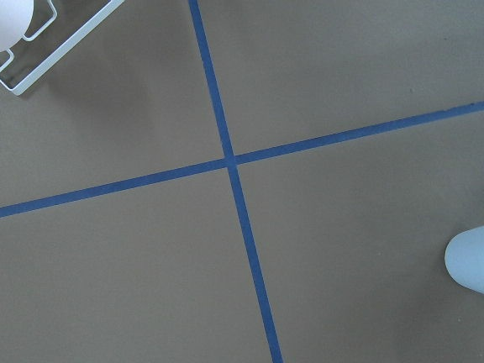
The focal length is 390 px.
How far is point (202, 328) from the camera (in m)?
0.391
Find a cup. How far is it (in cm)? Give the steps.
Pixel: (467, 260)
Edges: (463, 231), (463, 286)
Apparent size = 286 - 231 = 55 px
True size ≈ 5.5 cm
Depth = focal length * true size / apparent size = 390 * 5.5 / 55 = 39.0 cm
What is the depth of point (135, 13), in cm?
42.8
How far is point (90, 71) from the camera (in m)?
0.421
